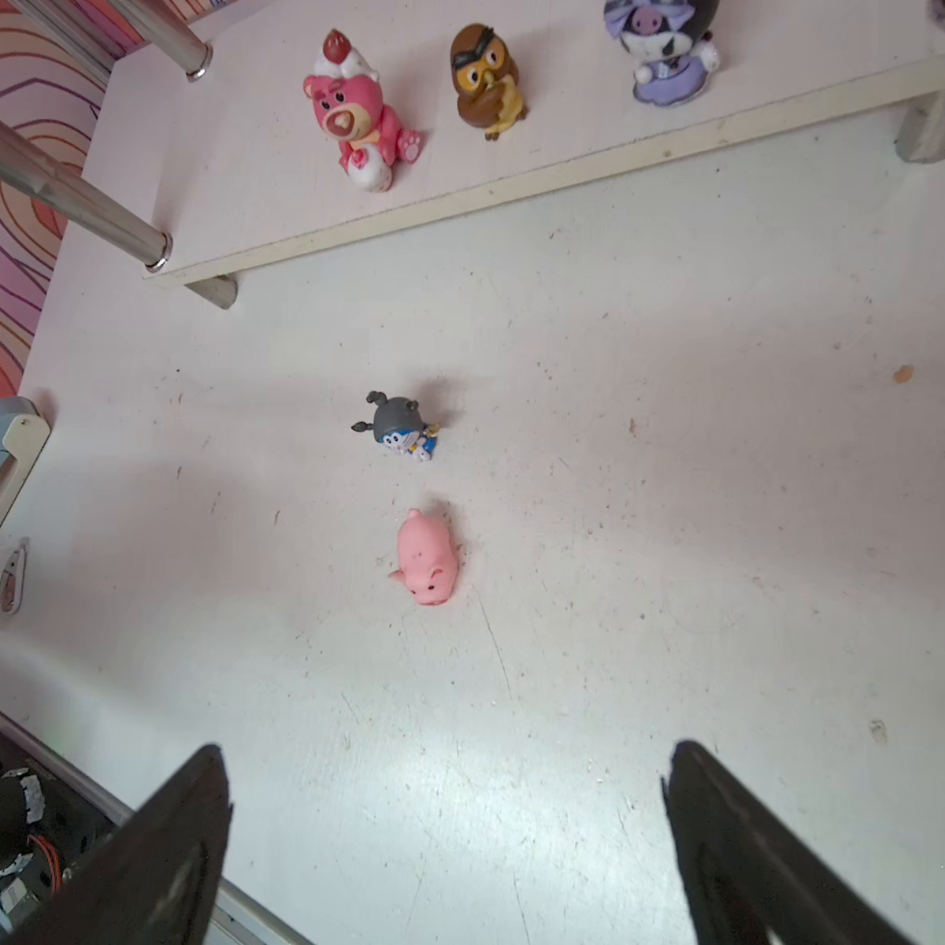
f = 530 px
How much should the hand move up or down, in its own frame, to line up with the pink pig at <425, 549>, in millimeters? down 79 millimetres
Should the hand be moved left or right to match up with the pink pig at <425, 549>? left
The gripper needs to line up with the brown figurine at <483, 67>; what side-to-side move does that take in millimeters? right 16 millimetres
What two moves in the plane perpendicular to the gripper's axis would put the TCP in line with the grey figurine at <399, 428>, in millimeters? left 28 millimetres; down 27 millimetres
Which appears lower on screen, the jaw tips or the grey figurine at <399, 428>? the jaw tips
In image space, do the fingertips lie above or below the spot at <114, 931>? above
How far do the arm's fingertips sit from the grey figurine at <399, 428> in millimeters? ~224 millimetres
